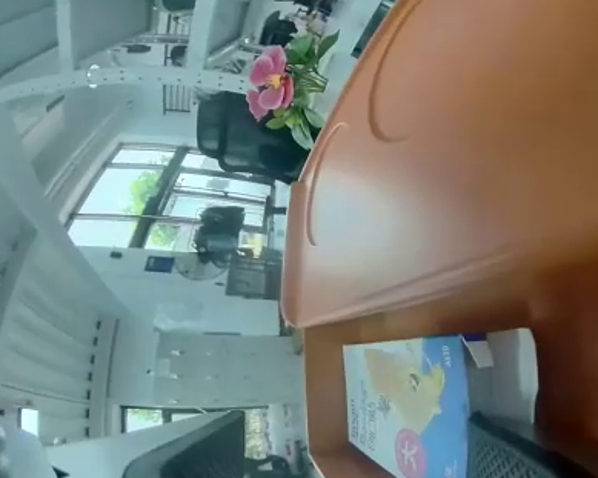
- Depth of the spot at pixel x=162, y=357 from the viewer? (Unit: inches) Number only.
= 101.1
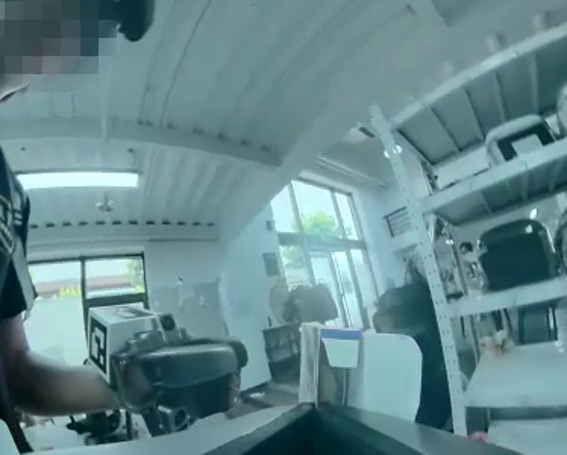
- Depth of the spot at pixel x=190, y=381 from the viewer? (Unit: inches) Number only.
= 7.0
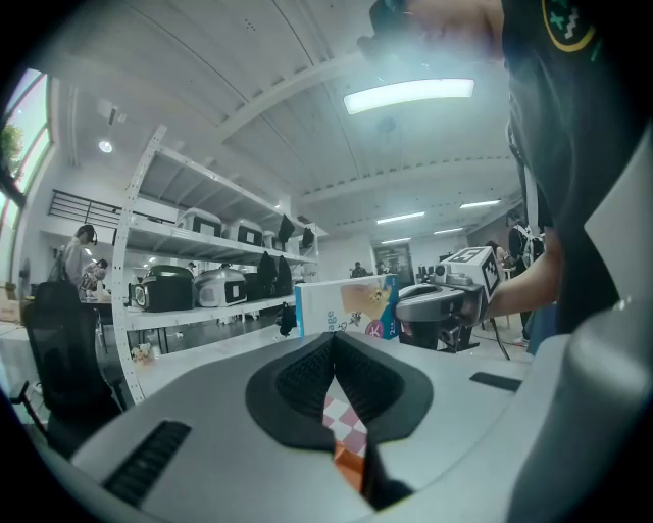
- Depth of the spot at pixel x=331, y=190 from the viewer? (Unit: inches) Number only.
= 113.5
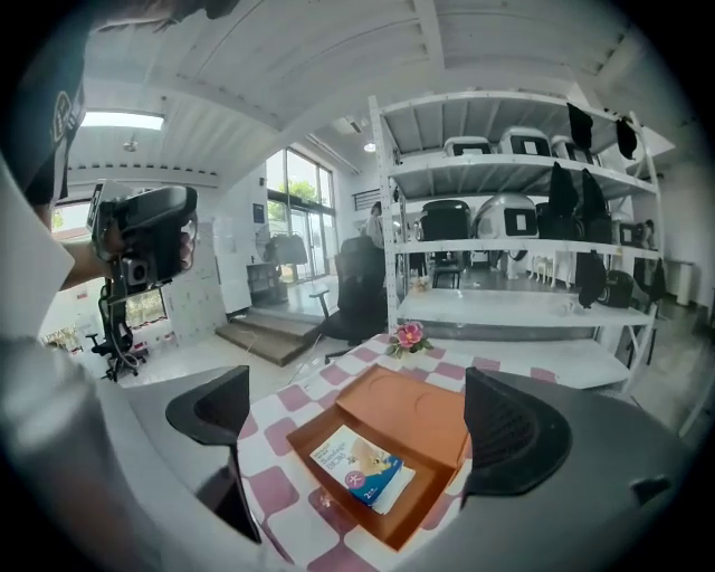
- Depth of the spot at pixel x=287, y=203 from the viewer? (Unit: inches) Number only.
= 170.3
